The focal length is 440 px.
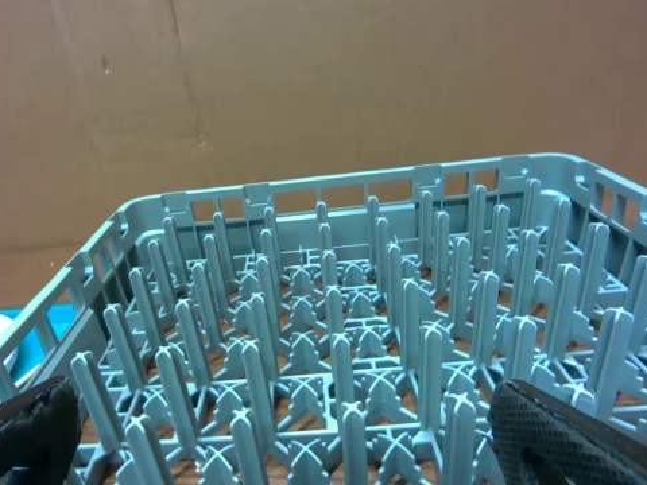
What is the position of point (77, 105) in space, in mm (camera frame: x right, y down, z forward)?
(-325, -181, 549)

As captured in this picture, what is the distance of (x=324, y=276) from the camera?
1.445 ft

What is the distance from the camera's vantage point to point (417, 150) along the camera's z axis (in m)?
0.60

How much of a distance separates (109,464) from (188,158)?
0.41 m

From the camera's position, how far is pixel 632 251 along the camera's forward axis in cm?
40.6

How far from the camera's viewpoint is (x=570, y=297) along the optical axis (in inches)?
12.64

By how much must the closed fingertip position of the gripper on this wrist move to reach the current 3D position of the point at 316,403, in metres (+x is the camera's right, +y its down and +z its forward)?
(0.003, 0.078, 0.213)

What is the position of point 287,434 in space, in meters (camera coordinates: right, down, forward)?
(-0.023, 0.123, 0.279)

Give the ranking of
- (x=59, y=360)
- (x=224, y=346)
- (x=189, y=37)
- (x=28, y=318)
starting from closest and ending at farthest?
(x=28, y=318) → (x=59, y=360) → (x=224, y=346) → (x=189, y=37)

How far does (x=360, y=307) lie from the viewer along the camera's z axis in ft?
1.37

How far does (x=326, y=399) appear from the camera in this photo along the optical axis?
1.026 ft

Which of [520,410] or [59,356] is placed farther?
[59,356]

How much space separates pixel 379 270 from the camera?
1.450ft

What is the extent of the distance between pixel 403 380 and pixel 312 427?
7.6 cm

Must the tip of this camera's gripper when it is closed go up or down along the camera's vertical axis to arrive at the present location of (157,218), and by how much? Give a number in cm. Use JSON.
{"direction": "up", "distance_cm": 6.1}

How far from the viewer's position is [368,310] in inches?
16.23

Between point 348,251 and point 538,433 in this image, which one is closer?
point 538,433

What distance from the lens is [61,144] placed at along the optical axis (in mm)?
569

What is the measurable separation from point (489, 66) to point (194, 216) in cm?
40.7

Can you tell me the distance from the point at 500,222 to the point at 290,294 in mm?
217

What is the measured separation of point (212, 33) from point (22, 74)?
256 mm

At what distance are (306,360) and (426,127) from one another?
375 mm

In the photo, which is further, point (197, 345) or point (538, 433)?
point (197, 345)

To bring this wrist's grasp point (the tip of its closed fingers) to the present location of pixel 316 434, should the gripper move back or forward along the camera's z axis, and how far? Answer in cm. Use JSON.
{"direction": "forward", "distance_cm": 18.5}

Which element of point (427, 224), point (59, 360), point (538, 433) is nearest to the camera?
point (538, 433)

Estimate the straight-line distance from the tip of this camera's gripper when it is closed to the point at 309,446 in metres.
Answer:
0.20

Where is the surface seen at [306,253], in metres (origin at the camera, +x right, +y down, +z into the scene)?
(-0.020, 0.013, 0.496)
